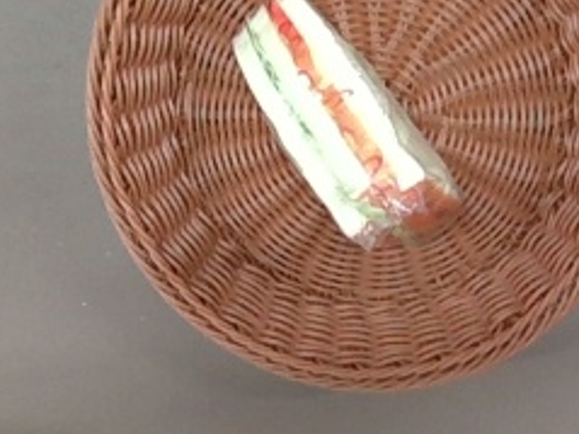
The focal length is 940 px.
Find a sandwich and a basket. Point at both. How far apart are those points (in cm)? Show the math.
Sandwich: pixel (342, 117), depth ≈ 44.3 cm
Basket: pixel (178, 236), depth ≈ 52.6 cm
Offset in the image plane ≈ 10.8 cm
Depth offset = 52.6 - 44.3 = 8.3 cm
Total distance = √(offset in the image plane² + depth offset²) = √(10.8² + 8.3²) = 13.6 cm
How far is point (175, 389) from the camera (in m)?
0.59
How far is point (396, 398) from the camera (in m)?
0.60
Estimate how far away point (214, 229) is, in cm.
54.5
